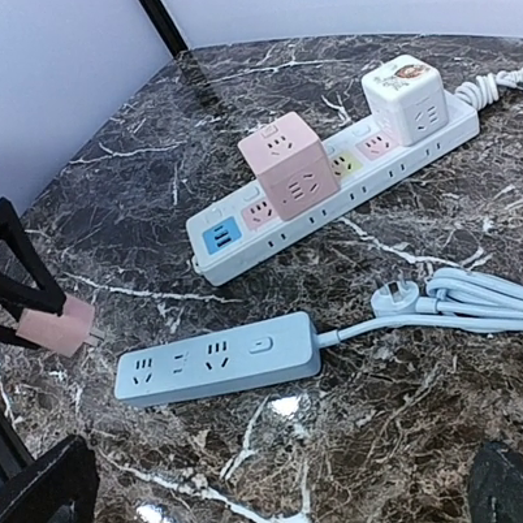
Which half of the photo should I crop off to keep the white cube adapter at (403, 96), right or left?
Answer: left
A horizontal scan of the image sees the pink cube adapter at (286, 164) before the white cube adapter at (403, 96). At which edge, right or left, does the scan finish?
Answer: right
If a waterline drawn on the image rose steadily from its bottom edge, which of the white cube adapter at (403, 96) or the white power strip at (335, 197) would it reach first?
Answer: the white power strip
